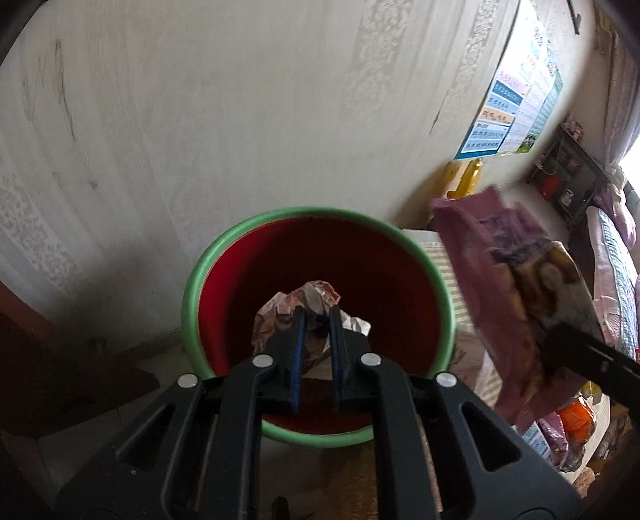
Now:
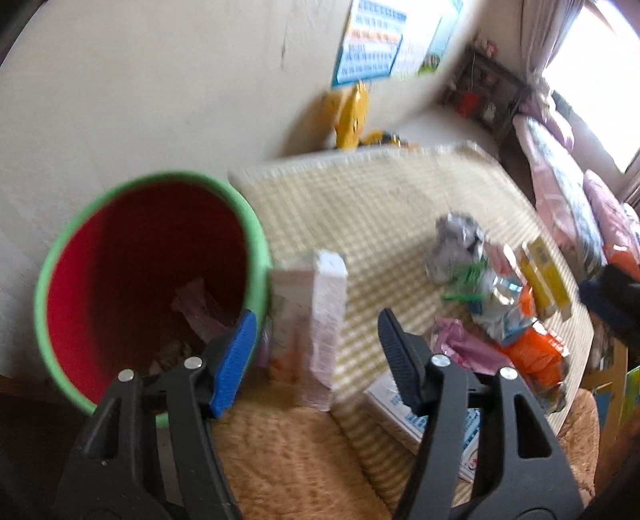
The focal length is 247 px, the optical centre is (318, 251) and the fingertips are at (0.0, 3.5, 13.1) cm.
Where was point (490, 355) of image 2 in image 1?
[551, 412]
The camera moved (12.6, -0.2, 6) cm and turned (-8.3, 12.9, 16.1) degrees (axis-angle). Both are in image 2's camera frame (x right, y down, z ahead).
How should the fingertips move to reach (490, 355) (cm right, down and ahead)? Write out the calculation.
Match in image 1: (551, 412)
Lens distortion: too large to triangulate
Depth ≈ 16.1 cm
Right of the camera ≈ 14.9 cm
Down from the camera ≈ 9.0 cm
Offset = (right, down, depth) - fingertips = (14.9, 9.0, 16.1) - (0.0, 3.5, 13.1) = (14.9, 5.5, 3.0) cm
Is that point where the fingertips would close? no
